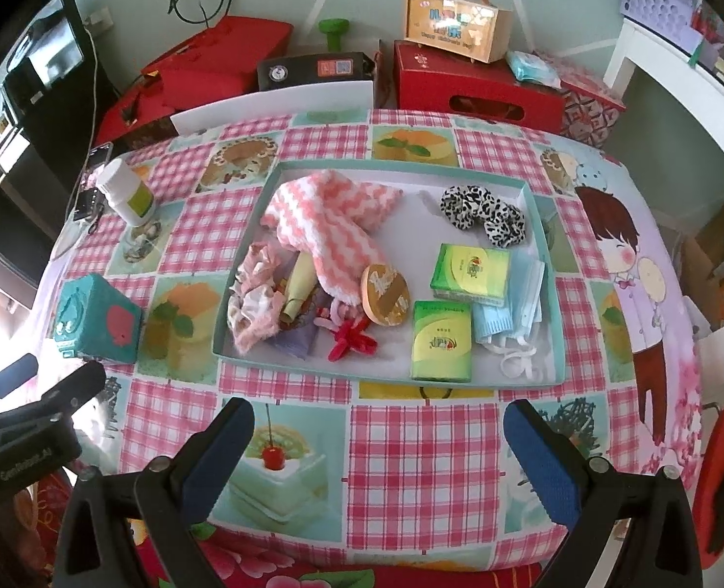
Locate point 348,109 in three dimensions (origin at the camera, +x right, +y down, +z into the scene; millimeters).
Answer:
(-27, -318, 448)

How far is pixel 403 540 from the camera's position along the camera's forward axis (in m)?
0.173

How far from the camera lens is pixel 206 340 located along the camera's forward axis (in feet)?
0.858

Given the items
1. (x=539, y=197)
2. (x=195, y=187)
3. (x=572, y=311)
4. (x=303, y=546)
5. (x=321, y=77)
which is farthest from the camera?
(x=321, y=77)

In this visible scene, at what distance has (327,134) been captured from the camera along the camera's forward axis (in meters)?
0.384

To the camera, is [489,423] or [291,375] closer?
[489,423]

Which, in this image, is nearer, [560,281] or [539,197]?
[560,281]

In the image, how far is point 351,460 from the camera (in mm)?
208

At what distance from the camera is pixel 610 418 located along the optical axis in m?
0.195

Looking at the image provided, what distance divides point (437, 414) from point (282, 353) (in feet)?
0.453

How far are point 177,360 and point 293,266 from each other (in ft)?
0.500

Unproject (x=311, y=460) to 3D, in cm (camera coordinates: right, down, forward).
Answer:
(-4.1, 13.0, 20.8)

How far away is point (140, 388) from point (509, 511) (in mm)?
370

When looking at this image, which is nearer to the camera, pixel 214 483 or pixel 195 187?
pixel 214 483

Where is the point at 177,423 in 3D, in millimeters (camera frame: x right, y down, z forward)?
(-176, 118, 226)

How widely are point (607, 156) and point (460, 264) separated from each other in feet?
1.491

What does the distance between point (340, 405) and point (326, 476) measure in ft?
0.195

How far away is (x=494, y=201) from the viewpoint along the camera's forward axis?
0.857ft

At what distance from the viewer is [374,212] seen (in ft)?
0.859

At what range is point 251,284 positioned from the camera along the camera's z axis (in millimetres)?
239

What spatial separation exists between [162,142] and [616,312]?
760mm

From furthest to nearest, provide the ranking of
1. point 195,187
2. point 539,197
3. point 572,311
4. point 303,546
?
point 195,187 → point 539,197 → point 572,311 → point 303,546

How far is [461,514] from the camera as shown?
18.0 cm
